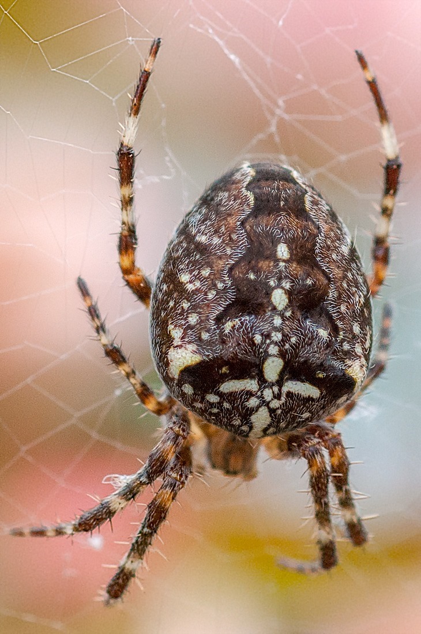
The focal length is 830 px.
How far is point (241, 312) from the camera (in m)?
0.03
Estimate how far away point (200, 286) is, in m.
0.03
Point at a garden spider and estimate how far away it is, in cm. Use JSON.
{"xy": [250, 339], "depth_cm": 3.1}
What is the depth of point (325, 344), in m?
0.03
